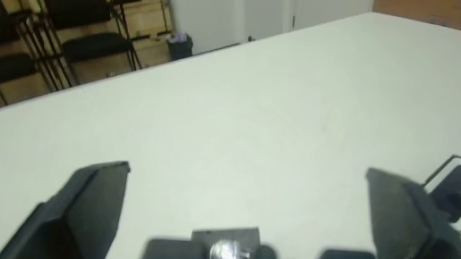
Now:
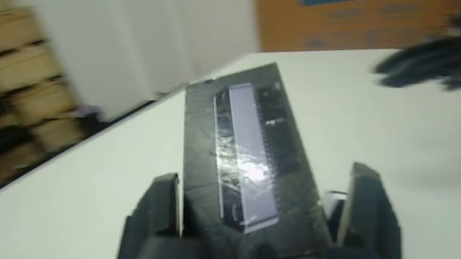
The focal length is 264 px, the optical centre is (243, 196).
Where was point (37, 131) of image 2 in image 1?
[134, 45]
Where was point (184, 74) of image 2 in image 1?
[281, 25]
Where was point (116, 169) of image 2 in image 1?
[222, 84]
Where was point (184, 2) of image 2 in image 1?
out of view
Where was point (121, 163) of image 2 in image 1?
[227, 81]
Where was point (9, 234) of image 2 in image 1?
[125, 110]
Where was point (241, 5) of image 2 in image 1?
out of view
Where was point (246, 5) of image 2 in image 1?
out of view
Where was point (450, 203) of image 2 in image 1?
out of view
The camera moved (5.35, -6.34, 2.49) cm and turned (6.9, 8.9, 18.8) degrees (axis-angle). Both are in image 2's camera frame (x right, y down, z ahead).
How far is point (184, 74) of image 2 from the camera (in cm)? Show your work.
In image 1: (281, 25)
Lens distortion: small
Without the rotation = (281, 25) rotated by (-6.9, -8.9, -18.8) degrees = (191, 69)
Shift in x = 191 - 184 = 7 px, too small to triangulate
Estimated depth ~ 273.5 cm
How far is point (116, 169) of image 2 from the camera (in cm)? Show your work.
In image 1: (222, 84)
Lens distortion: small
Without the rotation = (222, 84) rotated by (-6.9, -8.9, -18.8) degrees = (152, 135)
Shift in x = 152 - 116 = 36 px
Pixels from centre = 152 - 243 = -91 px
Depth = (focal length * move right - pixels from centre * move ahead) / shift = (264 * 5.35 - (-91) * 2.49) / 36 = (1412.4 - (-226.59)) / 36 = 1638.99 / 36 = 45.5 cm
